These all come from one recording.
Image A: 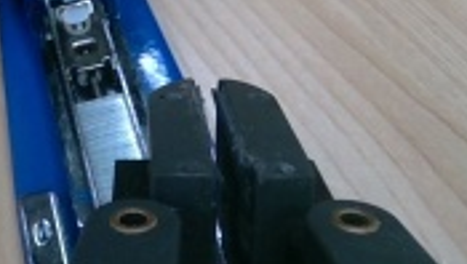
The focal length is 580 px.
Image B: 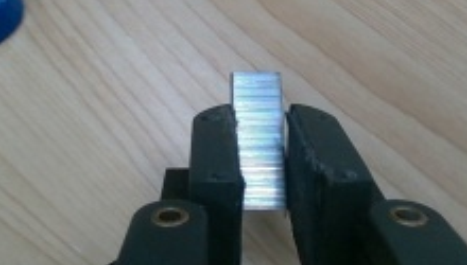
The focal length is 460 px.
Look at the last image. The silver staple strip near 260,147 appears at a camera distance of 10 cm.
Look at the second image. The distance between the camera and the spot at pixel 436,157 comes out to 13 cm.
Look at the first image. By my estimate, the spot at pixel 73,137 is 14 cm from the camera.
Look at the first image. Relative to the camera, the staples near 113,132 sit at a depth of 14 cm.
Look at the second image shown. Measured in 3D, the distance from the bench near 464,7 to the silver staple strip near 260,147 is 10 cm.
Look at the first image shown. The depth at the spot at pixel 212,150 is 8 cm.
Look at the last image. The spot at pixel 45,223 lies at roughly 12 cm from the camera.
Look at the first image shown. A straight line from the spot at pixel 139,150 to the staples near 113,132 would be 1 cm long.
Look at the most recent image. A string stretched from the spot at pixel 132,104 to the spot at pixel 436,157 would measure 9 cm.
